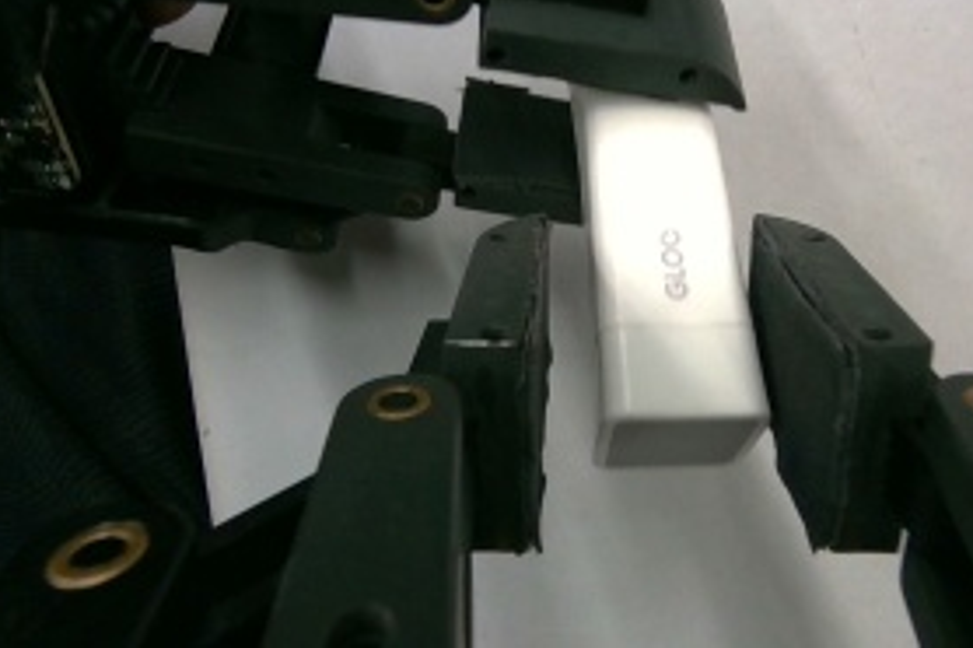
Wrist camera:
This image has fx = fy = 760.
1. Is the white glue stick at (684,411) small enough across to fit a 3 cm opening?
yes
